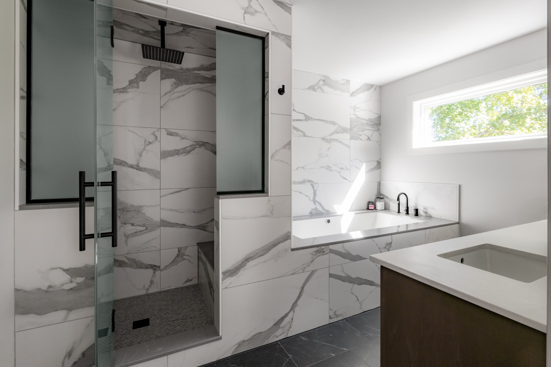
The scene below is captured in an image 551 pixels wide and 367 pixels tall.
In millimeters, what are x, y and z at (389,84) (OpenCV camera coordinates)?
(1593, -1373, 3670)

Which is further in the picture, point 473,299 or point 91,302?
point 91,302

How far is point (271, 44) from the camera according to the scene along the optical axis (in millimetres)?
1873

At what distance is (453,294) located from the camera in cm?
89

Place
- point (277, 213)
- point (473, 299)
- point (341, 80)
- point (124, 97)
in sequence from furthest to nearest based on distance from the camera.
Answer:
1. point (341, 80)
2. point (124, 97)
3. point (277, 213)
4. point (473, 299)

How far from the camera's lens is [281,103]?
1920mm

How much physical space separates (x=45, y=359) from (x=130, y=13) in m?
2.25

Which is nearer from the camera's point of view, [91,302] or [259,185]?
[91,302]

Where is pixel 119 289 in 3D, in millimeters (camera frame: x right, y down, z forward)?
(-1363, 921, 2309)

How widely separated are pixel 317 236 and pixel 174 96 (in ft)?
7.12

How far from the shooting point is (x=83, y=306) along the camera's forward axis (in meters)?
1.45

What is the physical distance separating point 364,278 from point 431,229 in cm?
98

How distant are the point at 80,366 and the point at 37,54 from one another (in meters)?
1.69

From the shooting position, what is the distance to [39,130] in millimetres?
1406

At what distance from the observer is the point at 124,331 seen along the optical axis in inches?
71.7

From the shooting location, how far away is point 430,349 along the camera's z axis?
96 centimetres

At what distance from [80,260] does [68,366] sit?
0.56 meters

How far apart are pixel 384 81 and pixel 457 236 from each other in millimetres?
2172

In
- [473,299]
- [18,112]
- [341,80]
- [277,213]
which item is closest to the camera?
[473,299]

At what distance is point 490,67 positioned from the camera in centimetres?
259

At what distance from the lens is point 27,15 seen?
1395 mm

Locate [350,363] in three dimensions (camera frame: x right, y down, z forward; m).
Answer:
(0.48, 1.15, 1.69)

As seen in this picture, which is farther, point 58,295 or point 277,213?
point 277,213
